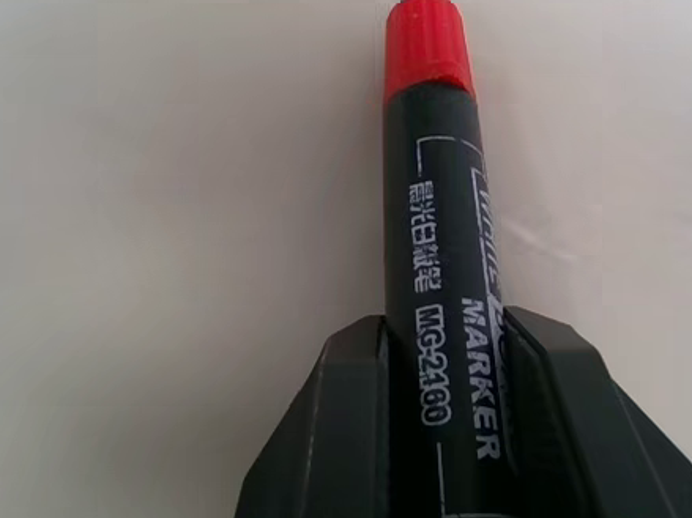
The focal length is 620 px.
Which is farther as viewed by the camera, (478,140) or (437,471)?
(478,140)

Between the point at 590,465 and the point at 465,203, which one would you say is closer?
the point at 590,465

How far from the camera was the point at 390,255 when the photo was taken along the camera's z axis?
9.2 cm

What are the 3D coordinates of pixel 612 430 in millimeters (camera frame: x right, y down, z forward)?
(27, 17, 60)

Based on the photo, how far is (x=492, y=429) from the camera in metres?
0.07

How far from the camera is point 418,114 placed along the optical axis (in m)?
0.10

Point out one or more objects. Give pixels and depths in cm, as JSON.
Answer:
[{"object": "red marker", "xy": [442, 219], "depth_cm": 8.9}]

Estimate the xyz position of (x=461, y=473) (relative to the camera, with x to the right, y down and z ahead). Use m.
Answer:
(0.013, 0.025, 0.070)

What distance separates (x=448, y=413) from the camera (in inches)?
2.89

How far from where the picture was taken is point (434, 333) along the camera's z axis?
80mm

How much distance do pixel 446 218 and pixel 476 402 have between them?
2.8 centimetres

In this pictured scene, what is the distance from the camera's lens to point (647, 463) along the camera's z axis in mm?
58

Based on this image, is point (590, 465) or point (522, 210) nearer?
point (590, 465)

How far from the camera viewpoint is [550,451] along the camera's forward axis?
0.204 feet

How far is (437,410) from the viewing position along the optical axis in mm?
74

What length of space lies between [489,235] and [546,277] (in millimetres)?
22
